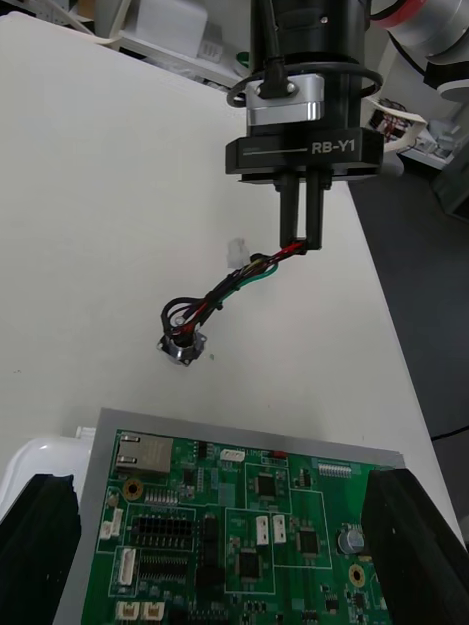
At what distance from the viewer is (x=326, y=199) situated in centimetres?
76.4

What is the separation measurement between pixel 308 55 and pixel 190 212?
0.329 metres

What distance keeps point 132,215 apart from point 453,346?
198.9 centimetres

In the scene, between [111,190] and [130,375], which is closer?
[130,375]

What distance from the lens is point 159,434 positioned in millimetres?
208

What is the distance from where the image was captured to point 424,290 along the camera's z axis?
2.257 m

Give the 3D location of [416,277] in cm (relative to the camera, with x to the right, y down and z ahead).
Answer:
(107.4, -20.7, 231.1)

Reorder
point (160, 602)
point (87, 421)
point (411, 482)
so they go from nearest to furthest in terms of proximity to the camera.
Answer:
point (411, 482) → point (160, 602) → point (87, 421)

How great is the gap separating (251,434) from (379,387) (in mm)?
335

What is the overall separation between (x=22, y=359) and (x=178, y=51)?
2683 mm

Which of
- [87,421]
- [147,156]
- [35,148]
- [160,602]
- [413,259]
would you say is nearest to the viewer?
[160,602]

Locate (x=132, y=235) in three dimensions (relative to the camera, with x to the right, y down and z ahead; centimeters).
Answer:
(-13.4, -10.2, 51.6)

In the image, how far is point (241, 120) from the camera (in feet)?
2.685

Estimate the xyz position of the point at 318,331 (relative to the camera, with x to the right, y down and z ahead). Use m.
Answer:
(0.114, 0.026, 0.533)

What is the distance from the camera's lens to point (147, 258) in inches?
19.75

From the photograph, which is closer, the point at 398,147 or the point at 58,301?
the point at 58,301

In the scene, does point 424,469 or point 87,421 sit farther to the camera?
point 424,469

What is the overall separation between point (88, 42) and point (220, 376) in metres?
0.791

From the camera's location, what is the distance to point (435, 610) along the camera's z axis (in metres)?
0.076

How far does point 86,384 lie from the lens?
0.382 meters

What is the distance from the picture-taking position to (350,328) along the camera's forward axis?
55.7 centimetres

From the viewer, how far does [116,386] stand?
392mm
